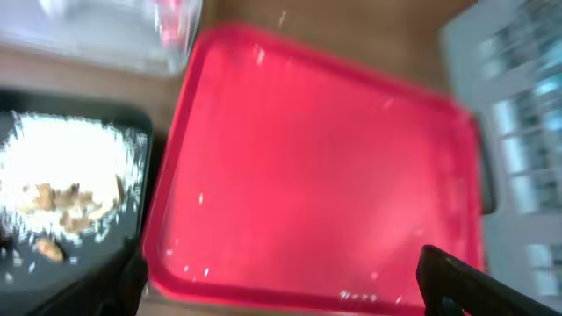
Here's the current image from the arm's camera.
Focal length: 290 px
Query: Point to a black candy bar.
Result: I can't see the black candy bar here.
Query: In this picture, the food scraps near (61,194) are left of the gripper or right?
Result: Left.
